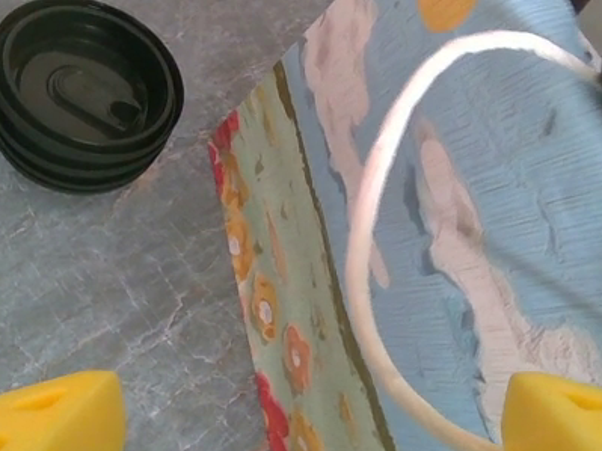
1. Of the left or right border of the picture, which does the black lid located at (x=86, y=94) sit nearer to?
left
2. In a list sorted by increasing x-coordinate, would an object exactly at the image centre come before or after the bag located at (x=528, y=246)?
before
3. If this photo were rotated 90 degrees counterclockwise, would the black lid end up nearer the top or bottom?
bottom
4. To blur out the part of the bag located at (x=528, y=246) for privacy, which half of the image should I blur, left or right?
right
